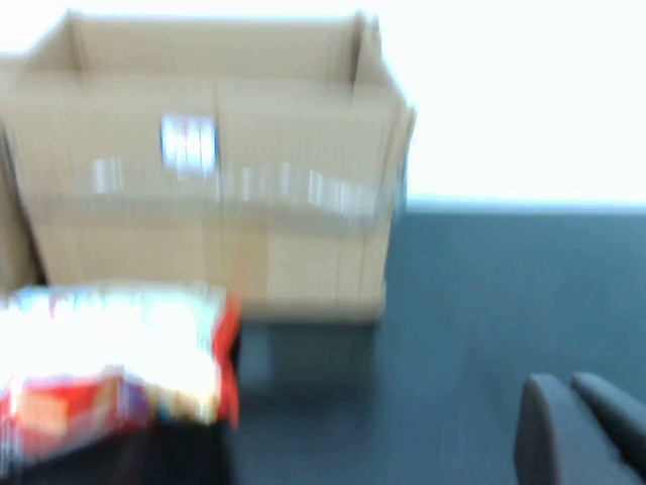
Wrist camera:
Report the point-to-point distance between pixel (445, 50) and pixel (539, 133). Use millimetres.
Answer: 158 millimeters
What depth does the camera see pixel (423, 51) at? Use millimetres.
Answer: 648 millimeters
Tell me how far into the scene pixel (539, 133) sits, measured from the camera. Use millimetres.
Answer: 716 millimeters
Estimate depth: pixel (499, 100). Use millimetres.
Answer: 688 millimeters
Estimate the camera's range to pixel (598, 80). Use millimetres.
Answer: 683 millimeters
